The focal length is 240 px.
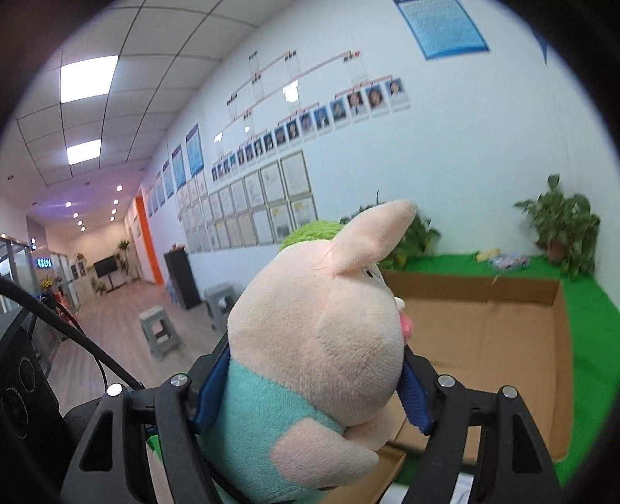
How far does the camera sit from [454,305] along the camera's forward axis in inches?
16.30

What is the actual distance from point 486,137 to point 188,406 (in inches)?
50.89

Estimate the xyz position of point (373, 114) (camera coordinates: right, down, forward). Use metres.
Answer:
(0.332, -0.825, 1.082)

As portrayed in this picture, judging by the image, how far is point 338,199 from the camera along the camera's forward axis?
141.6 centimetres

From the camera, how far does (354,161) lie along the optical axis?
1.26 metres

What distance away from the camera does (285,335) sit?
0.09 metres

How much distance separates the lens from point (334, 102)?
46.49 inches

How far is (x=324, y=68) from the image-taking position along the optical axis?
111.0cm

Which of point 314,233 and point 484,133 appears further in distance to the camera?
point 484,133

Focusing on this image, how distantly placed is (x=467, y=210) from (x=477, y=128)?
0.42 meters

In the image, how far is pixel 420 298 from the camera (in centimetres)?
47.5

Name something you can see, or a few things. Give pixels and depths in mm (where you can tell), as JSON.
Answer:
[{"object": "green cloth", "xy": [589, 333]}, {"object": "open cardboard box", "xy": [484, 337], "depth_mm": 324}, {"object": "green tuft", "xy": [314, 232], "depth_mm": 130}]

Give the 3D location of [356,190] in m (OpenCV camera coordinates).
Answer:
(0.253, -0.439, 1.316)

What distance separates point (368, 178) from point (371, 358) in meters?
1.31

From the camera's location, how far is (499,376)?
255mm

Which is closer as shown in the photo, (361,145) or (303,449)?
(303,449)

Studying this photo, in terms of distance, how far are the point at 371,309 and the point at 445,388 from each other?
1.72 inches

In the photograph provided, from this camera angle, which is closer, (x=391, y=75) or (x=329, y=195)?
(x=391, y=75)
